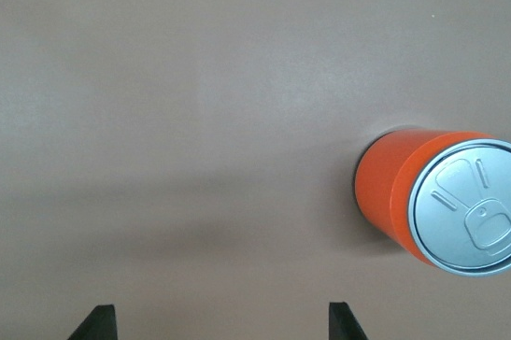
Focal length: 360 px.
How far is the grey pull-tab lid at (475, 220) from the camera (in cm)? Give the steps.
Actual size: about 16.2 cm
Endpoints: (475, 140), (475, 275)
Size in pixels = 275 - 140 = 135 px
Depth = focal length * actual size / size in pixels = 360 * 16.2 / 135 = 43.2 cm
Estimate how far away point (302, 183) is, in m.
0.623
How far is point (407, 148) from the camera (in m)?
0.475
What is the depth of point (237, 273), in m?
0.653
